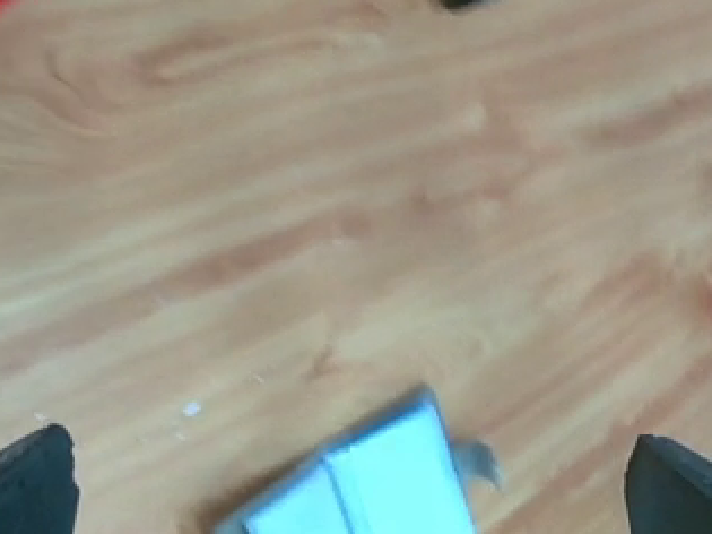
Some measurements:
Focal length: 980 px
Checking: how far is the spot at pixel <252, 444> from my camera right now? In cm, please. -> That's 45.8cm.
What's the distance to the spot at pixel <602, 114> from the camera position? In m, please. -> Close to 0.642m.
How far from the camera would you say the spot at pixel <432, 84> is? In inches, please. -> I'd estimate 21.5in.
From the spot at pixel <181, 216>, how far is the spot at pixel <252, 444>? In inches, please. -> approx 4.4in
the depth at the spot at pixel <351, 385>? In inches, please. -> 19.6in or so.
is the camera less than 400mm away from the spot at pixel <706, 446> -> No.
